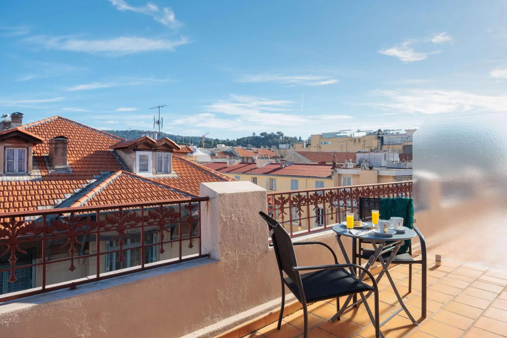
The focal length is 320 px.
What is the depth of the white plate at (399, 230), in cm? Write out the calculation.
Edge pixels: (391, 229), (409, 229)
Real size ≈ 16.8 cm
Size in pixels = 409 − 391 = 18 px
Distance = focal length × real size / size in pixels = 320 × 16.8 / 18 = 298.7 cm
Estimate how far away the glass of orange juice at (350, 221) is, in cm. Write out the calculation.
Edge pixels: (349, 212), (349, 228)
Real size ≈ 15.4 cm
Size in pixels = 228 − 212 = 16 px
Distance = focal length × real size / size in pixels = 320 × 15.4 / 16 = 308.0 cm
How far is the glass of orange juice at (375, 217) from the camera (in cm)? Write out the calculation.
Edge pixels: (375, 209), (375, 226)
Real size ≈ 16.1 cm
Size in pixels = 226 − 209 = 17 px
Distance = focal length × real size / size in pixels = 320 × 16.1 / 17 = 303.1 cm
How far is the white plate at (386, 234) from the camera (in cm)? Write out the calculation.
Edge pixels: (372, 231), (395, 232)
Real size ≈ 20.4 cm
Size in pixels = √((395 − 372)² + (232 − 231)²) = 23 px
Distance = focal length × real size / size in pixels = 320 × 20.4 / 23 = 283.8 cm
